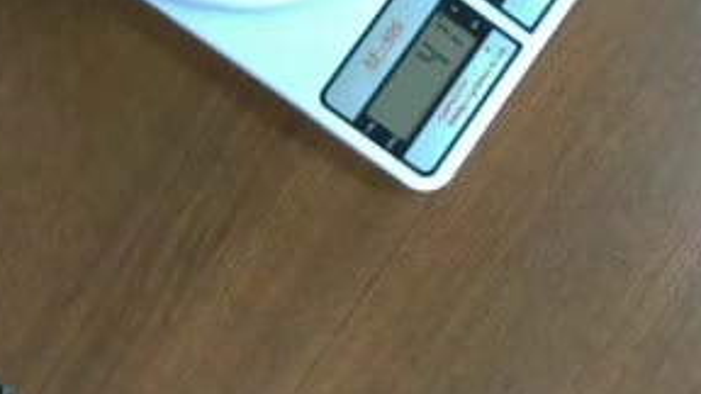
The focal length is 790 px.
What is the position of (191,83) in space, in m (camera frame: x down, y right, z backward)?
(-0.048, -0.067, -0.340)

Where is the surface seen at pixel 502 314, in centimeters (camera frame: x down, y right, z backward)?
(4.9, 6.3, -32.8)

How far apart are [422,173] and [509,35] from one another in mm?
67

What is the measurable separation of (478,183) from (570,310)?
65 millimetres

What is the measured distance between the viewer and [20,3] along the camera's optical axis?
0.345 metres

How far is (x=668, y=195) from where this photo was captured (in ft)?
1.075

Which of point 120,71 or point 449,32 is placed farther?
point 120,71

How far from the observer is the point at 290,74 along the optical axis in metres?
0.314

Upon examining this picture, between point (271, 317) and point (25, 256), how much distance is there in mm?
106

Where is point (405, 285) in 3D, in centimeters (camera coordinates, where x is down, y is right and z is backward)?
(3.7, 2.3, -33.0)

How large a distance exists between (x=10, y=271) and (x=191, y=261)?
0.075 meters

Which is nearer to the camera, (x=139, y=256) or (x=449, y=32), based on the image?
(x=449, y=32)

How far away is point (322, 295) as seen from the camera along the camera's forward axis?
332 millimetres

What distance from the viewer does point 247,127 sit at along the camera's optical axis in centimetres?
33.7

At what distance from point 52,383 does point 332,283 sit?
0.400 ft

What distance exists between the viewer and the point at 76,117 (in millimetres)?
341

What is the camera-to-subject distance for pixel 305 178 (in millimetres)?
335

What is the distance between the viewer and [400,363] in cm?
32.9

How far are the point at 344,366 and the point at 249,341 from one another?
40 mm

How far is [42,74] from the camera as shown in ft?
1.125
